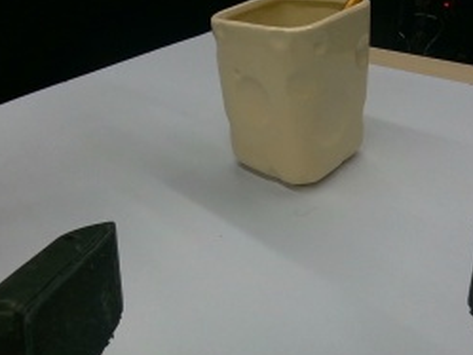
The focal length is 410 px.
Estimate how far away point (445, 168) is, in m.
0.29
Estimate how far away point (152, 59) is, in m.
0.56
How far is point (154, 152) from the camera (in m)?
0.36
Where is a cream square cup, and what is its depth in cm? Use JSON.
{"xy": [291, 38], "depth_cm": 22.5}
